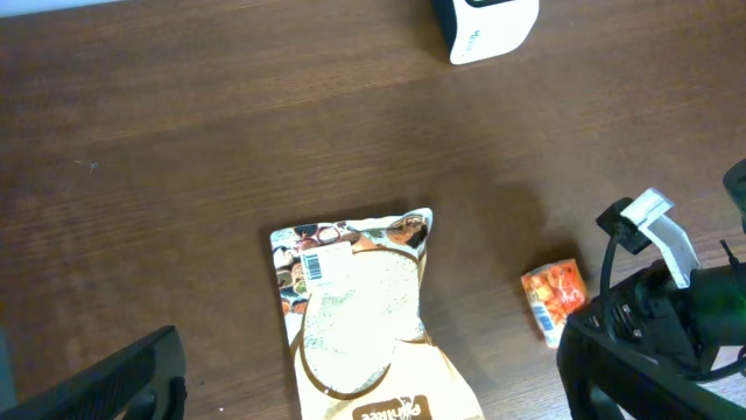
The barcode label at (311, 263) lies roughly 26.9 cm from the fingertips.
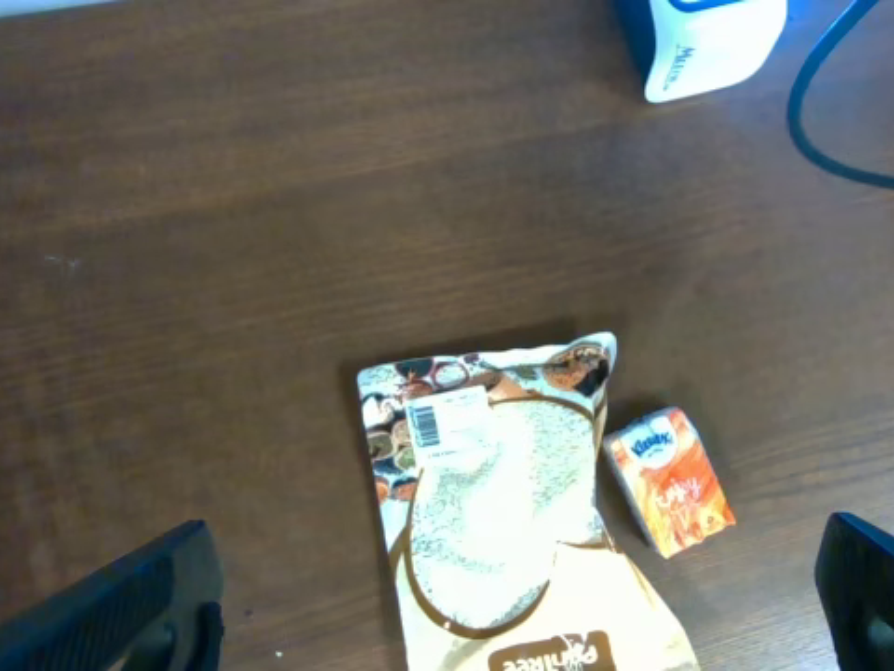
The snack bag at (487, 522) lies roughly 26.3 cm from the fingertips.
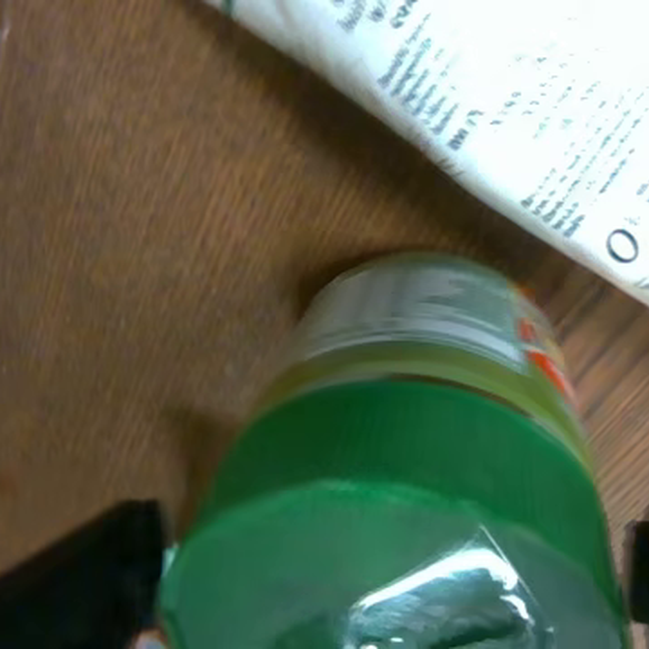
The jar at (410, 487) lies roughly 3.3 cm from the fingertips.
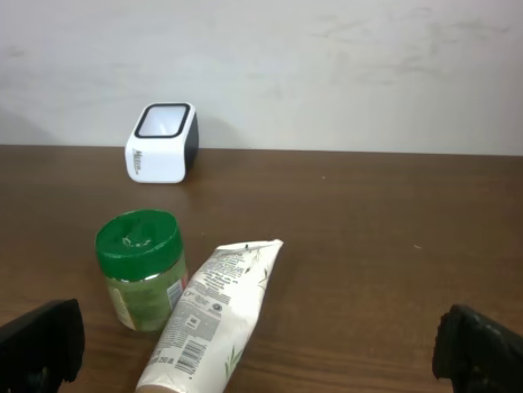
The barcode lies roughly 16.2 cm from the fingertips.
